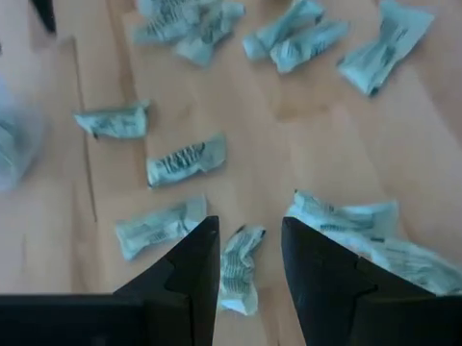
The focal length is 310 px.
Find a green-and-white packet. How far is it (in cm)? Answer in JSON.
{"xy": [166, 225], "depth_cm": 18.4}
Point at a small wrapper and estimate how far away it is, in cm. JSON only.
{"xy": [199, 158], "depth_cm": 19.1}
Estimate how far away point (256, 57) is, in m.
0.211
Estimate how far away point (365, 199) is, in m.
0.173
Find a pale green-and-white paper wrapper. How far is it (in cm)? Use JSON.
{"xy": [238, 298], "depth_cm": 16.4}
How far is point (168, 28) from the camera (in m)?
0.230
